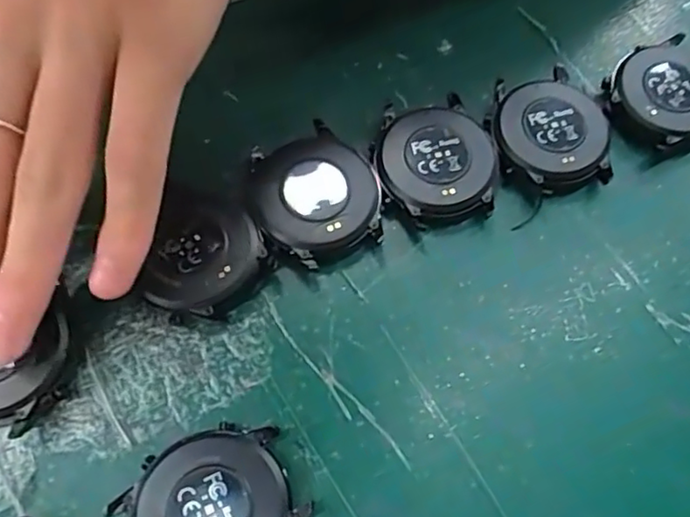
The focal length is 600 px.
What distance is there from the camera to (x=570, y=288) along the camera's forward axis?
20.8cm

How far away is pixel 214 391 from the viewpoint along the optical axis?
0.20m

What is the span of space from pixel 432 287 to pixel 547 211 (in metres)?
0.05

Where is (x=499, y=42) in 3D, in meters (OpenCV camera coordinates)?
(0.065, -0.090, 0.255)

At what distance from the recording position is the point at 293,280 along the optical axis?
0.700 feet

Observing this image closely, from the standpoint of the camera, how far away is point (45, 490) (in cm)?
18.6

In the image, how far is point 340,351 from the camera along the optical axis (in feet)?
0.66

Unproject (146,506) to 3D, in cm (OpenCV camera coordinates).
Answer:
(-5.7, 7.2, 17.5)

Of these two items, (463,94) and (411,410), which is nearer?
(411,410)

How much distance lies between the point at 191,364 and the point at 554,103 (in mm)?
164

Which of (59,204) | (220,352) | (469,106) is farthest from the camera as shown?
(469,106)

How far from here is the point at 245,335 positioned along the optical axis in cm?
20.5

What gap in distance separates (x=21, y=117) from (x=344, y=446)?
0.13m

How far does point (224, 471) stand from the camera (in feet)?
0.58

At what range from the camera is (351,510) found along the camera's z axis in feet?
0.59

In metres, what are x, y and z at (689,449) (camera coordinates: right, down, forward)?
(0.114, 0.063, 0.185)

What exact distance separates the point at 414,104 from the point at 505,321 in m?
0.09

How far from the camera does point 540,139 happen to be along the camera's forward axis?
22.1 centimetres

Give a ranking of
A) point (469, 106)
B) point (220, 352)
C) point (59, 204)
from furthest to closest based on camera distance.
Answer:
point (469, 106) → point (220, 352) → point (59, 204)

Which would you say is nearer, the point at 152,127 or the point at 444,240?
the point at 152,127

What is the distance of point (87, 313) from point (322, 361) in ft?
0.27

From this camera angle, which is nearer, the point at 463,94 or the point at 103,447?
the point at 103,447

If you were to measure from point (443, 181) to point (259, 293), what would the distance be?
0.08m
